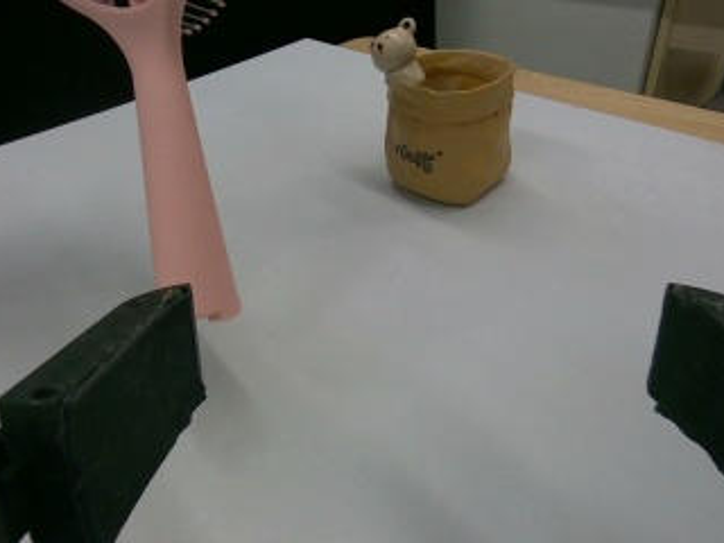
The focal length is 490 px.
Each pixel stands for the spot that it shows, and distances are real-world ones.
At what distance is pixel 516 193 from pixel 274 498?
0.235 meters

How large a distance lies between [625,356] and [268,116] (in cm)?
38.2

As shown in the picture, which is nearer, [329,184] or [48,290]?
[48,290]

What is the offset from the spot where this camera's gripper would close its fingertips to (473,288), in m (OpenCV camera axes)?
(0.047, 0.003, 0.147)

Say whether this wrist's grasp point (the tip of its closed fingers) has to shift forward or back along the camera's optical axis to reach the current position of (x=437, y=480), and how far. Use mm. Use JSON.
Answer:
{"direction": "forward", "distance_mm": 72}

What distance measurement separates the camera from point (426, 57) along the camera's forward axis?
31.9 centimetres

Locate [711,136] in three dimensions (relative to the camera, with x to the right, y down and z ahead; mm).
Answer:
(277, -107, 376)

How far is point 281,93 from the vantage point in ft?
1.704

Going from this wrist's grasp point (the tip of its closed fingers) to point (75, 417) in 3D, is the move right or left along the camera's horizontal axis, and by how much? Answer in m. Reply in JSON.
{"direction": "left", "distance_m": 0.047}

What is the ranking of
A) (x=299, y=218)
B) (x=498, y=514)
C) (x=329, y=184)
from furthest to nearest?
1. (x=329, y=184)
2. (x=299, y=218)
3. (x=498, y=514)

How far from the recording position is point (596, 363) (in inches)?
8.37

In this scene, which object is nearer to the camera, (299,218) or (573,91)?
(299,218)

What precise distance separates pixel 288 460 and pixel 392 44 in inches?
8.89

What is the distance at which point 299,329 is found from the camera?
0.836ft

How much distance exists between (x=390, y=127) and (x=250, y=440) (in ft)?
0.672

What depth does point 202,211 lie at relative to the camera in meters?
0.188

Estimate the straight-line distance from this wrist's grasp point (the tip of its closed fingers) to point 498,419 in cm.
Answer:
11.1

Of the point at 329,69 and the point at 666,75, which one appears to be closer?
the point at 329,69

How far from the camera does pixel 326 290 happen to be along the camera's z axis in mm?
274

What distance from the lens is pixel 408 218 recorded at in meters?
0.316

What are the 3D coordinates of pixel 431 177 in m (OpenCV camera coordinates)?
(0.043, -0.059, 0.305)

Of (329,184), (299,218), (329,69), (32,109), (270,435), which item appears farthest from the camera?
(32,109)

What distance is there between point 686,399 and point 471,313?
16.3cm

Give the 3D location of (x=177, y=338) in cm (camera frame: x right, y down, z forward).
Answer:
(-3.0, 1.1, 8.1)

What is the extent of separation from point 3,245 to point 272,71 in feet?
1.136

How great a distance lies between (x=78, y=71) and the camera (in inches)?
35.04

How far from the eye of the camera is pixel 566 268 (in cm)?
26.0
